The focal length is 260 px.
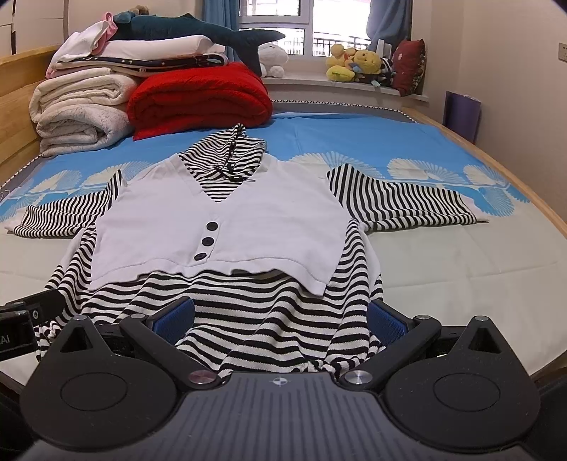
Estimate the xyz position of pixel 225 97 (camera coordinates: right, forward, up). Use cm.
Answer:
(-20.4, 84.1, 50.4)

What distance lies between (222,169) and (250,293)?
386 mm

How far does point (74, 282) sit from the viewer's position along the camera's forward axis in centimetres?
29.2

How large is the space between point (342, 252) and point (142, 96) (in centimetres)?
90.4

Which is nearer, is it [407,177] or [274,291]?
[274,291]

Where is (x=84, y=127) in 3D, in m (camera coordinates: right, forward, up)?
(-0.829, 0.803, 0.463)

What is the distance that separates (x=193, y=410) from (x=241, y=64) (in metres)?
1.21

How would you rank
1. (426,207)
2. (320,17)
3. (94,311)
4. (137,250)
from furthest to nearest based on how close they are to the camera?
(320,17), (426,207), (137,250), (94,311)

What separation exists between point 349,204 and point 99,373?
497 mm

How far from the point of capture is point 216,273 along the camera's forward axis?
35.2 cm

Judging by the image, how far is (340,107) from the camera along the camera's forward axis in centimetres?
124.9

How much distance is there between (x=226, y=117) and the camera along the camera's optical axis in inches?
35.80

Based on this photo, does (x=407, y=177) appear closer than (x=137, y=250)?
No

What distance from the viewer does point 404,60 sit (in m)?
1.16

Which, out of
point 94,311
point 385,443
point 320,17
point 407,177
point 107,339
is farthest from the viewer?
point 320,17

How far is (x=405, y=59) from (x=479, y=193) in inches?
42.03

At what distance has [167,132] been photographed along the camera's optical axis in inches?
35.66

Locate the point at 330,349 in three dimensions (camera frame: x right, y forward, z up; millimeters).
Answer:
(52, 263, -119)

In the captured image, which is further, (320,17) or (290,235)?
(320,17)

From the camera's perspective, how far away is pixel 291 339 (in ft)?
0.91

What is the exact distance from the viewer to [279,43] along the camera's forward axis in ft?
5.80

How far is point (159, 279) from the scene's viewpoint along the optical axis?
0.33m

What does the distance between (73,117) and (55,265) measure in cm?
80.5
